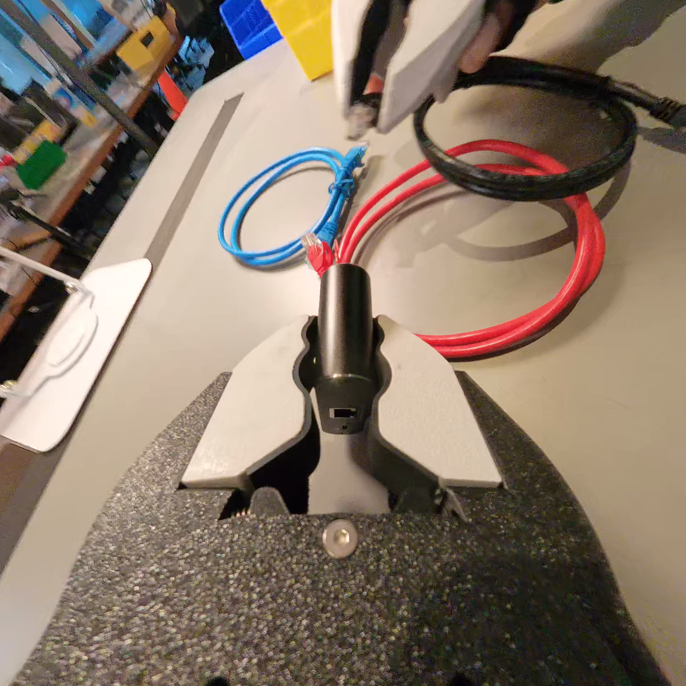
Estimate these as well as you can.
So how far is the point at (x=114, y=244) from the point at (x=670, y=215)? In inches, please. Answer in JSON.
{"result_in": 23.1}
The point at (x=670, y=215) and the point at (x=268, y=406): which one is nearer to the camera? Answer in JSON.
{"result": "point at (x=268, y=406)"}
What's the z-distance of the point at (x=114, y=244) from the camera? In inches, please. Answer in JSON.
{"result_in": 17.0}
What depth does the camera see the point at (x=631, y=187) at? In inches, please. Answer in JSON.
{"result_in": 6.0}
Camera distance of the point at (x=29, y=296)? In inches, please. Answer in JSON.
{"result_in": 46.0}
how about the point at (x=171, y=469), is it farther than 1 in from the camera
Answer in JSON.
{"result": true}
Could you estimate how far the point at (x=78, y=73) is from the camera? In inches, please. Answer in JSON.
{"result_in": 18.5}
